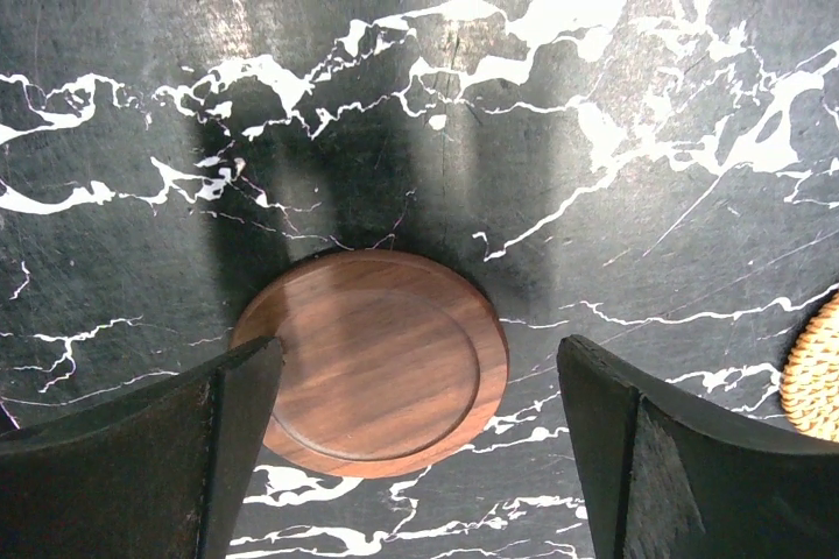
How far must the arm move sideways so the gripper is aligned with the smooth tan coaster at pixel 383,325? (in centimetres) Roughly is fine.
1 centimetre left
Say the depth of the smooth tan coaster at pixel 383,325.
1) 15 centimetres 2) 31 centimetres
1
